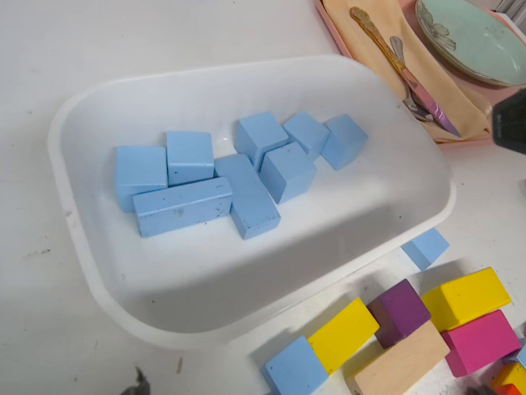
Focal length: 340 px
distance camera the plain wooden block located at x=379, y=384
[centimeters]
Roughly 21.0 centimeters
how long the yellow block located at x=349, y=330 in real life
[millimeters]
Roughly 47 millimeters
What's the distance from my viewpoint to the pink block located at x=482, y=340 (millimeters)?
Roughly 248 millimeters
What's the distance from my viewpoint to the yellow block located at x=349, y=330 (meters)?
Roughly 0.224 meters
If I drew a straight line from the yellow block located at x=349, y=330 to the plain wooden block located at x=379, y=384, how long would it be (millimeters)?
Roughly 35 millimeters
